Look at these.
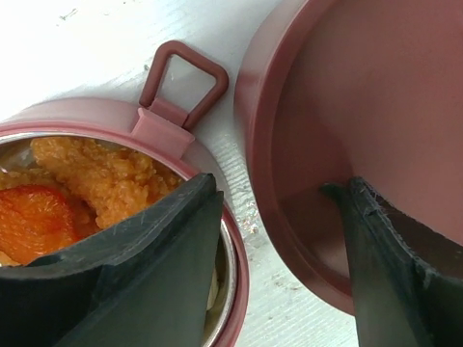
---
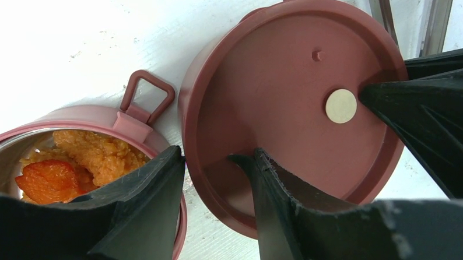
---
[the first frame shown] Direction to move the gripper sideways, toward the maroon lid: right.
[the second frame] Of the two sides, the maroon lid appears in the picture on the right.
